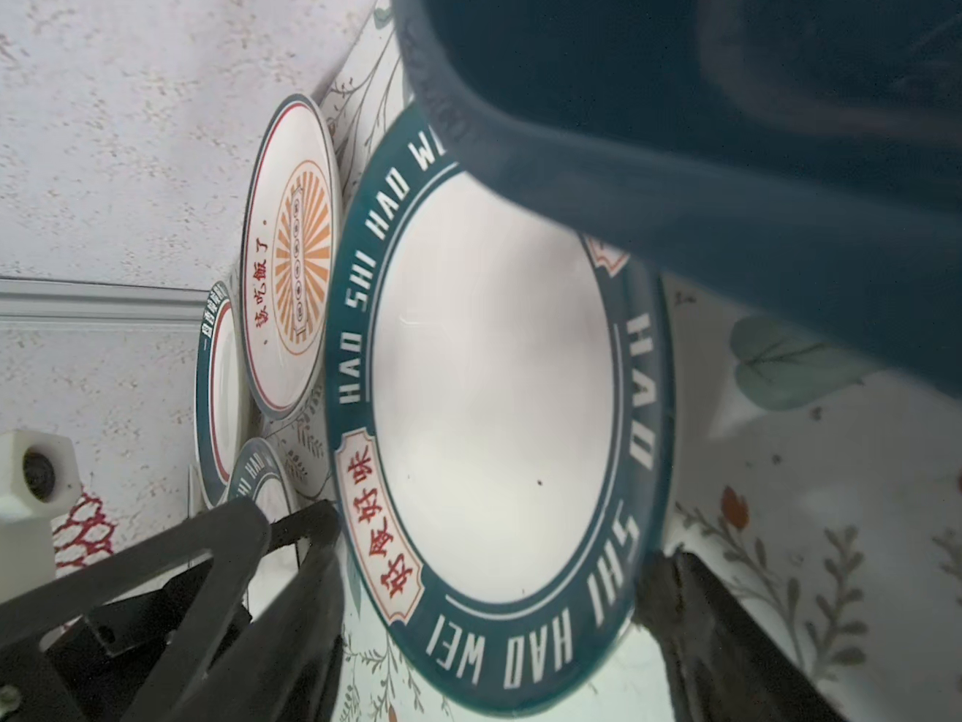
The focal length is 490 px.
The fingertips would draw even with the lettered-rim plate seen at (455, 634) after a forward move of 3 cm.
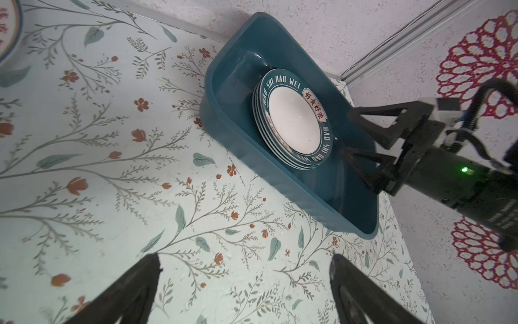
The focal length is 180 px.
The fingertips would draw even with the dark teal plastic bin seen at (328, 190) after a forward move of 24 cm.
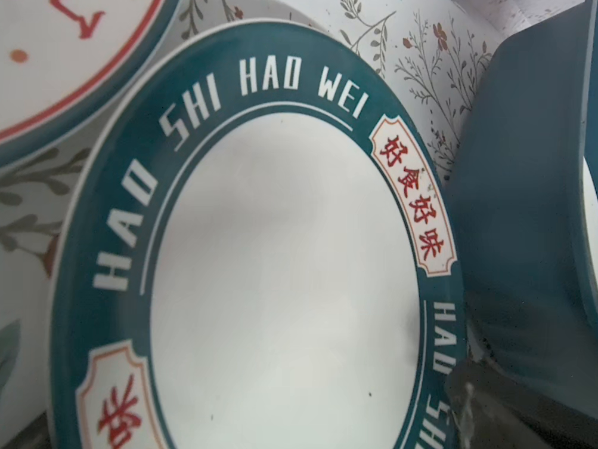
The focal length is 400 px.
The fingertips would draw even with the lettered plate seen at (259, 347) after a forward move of 3 cm.
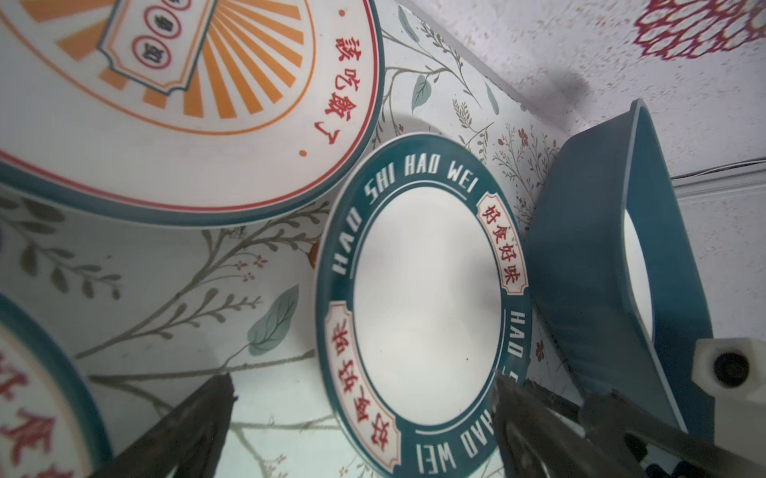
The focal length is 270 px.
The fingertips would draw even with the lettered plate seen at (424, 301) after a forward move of 7 cm.
